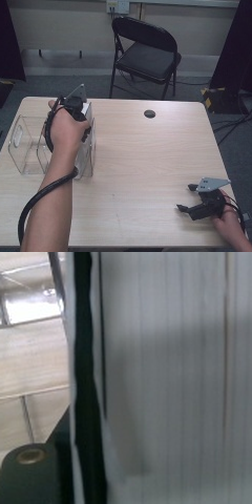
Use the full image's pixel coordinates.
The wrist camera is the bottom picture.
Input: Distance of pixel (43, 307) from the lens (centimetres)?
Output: Roughly 25.4 cm.
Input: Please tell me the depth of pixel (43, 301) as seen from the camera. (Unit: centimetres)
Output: 25.4 cm or so.
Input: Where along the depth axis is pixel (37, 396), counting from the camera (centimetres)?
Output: Estimated at 26.2 cm.
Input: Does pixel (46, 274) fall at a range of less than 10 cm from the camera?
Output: No
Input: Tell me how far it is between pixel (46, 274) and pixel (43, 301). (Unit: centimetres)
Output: Close to 2.0 cm.
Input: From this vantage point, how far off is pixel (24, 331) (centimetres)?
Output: I'd estimate 25.7 cm.
